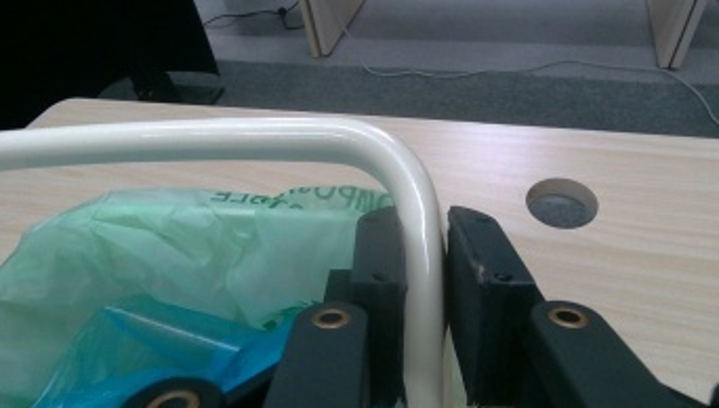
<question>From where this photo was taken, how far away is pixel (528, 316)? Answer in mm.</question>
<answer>The camera is 72 mm from pixel (528, 316).</answer>
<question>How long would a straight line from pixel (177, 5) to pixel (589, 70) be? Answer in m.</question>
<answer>About 1.284 m apart.</answer>
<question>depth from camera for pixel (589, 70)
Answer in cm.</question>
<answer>Around 147.8 cm.</answer>
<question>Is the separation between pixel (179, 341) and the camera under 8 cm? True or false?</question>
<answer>false</answer>
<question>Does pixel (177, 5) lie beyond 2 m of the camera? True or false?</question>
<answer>false</answer>
